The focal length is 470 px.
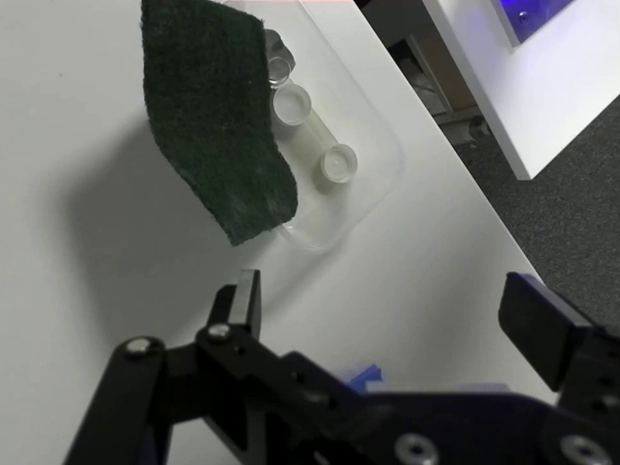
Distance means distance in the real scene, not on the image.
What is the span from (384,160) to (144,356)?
0.323 metres

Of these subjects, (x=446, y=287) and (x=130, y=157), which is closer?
(x=130, y=157)

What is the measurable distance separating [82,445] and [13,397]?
0.950 feet

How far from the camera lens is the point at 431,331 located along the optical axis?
431mm

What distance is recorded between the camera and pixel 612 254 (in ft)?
5.666

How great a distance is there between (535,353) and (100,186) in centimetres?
28.2

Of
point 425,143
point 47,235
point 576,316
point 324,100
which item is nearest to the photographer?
point 576,316

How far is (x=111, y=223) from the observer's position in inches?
12.74

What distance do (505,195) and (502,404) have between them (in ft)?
5.111

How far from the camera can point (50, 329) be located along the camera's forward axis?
31.5 cm

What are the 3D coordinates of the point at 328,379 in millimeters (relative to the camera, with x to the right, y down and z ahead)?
(4, 29, 93)

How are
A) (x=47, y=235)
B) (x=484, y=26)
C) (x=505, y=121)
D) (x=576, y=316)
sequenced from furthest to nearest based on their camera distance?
1. (x=505, y=121)
2. (x=484, y=26)
3. (x=47, y=235)
4. (x=576, y=316)

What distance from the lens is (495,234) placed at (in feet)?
1.480

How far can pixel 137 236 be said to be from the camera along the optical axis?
0.331 m

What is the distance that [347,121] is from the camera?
382 mm

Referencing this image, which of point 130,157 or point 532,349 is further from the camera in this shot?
point 130,157

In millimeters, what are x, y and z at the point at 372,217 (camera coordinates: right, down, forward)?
(53, -12, 399)

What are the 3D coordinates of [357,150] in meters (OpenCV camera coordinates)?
(0.039, -0.067, 0.387)

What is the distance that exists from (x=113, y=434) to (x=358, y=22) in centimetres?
36.8

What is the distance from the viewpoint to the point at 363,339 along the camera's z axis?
40.5cm

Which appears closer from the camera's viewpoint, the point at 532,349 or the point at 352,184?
the point at 532,349

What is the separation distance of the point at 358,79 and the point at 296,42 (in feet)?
0.192

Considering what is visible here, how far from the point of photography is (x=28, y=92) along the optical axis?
0.982 ft
